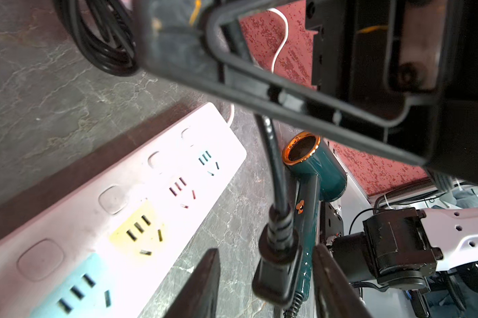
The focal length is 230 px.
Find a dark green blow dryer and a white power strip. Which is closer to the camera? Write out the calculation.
Dark green blow dryer: at (316, 172), depth ≈ 37.3 cm
White power strip: at (76, 218), depth ≈ 13.1 cm
Depths: 13.1 < 37.3
Closer: white power strip
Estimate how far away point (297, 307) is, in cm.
25.3
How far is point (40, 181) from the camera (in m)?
0.148
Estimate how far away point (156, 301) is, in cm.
17.1
